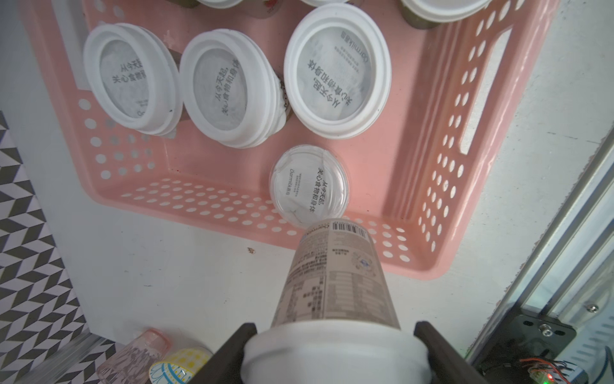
Please determine how far apart the held cup at pixel (335, 282) and point (467, 371) are. (Unit: millimetres)
46mm.
How far off is the held cup at pixel (335, 282) from whoever took this picture in millimetres?
82mm.
Based on this photo, what's the distance between point (445, 96) and point (381, 86) in millimetres?
88mm.
